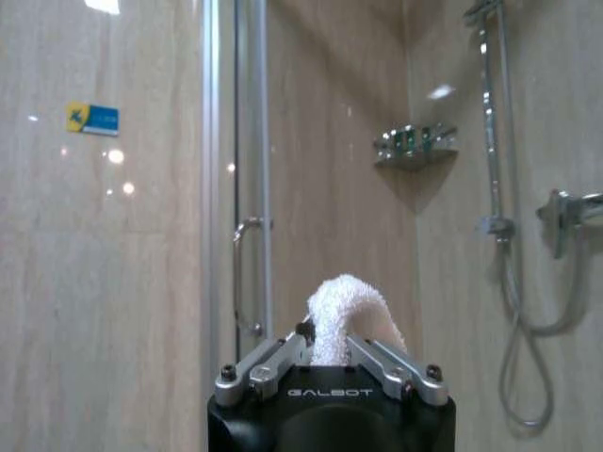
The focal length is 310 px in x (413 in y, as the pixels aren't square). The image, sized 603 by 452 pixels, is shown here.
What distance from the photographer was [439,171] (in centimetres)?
119.8

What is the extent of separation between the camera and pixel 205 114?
951mm

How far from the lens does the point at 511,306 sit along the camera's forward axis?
93.0 centimetres

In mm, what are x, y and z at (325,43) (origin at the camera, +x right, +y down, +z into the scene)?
(74, -533, 1186)

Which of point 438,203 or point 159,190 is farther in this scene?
point 438,203

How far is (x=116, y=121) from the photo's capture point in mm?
868

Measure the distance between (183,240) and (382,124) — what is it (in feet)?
2.760

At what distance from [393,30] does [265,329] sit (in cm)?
119.3

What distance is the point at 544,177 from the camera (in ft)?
2.844

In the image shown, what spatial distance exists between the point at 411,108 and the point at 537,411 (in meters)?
0.929

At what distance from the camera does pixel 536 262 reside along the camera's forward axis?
2.880ft

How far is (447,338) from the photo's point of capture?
44.37 inches

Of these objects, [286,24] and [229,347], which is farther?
[286,24]

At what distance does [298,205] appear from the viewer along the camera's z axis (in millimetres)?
1077

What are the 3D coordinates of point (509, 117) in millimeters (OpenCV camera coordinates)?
(627, -257, 952)

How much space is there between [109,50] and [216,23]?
12.36 inches

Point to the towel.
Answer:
(344, 315)
